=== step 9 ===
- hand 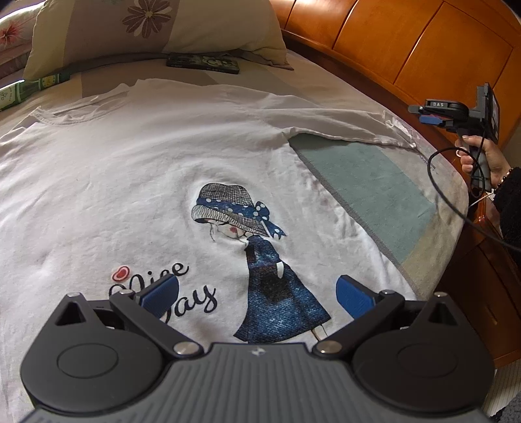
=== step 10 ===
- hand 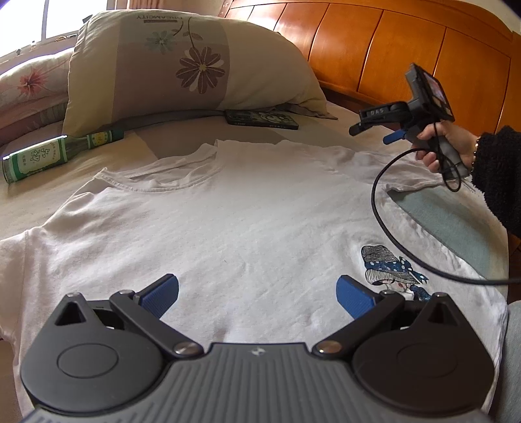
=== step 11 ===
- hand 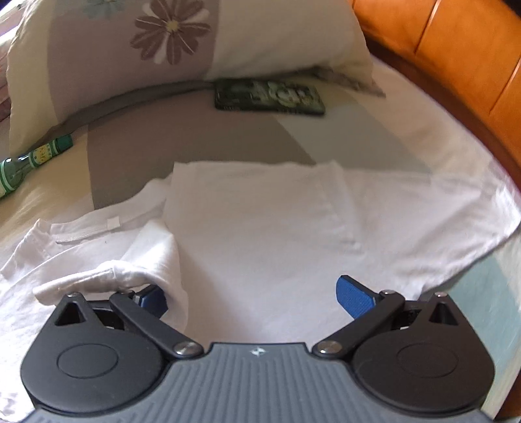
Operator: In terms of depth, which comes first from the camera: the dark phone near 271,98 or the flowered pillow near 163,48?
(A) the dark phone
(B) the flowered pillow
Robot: B
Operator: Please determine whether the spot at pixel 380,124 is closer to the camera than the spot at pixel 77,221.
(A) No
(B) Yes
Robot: A
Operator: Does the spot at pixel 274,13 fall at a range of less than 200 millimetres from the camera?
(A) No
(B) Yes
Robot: A
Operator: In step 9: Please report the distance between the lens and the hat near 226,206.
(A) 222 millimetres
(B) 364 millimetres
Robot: A
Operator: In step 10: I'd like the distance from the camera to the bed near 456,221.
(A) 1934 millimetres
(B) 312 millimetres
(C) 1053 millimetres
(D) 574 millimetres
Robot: B
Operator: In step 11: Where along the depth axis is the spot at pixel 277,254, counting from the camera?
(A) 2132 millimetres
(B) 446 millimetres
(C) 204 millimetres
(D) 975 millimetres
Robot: C
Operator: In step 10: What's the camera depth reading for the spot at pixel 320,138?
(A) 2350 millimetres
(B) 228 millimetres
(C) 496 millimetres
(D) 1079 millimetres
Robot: C
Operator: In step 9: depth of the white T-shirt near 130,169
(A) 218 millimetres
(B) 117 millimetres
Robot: A
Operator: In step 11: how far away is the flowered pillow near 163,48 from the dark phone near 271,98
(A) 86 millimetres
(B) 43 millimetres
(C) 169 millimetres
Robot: C
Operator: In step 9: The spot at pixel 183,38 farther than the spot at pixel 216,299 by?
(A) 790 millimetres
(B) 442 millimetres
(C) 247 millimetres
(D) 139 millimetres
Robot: C
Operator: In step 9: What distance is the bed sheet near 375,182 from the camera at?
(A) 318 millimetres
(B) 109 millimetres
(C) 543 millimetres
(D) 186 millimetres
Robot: A
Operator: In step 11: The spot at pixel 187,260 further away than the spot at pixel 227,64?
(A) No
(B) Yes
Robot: A
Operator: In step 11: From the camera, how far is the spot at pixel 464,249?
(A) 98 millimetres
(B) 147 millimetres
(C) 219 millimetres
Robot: C
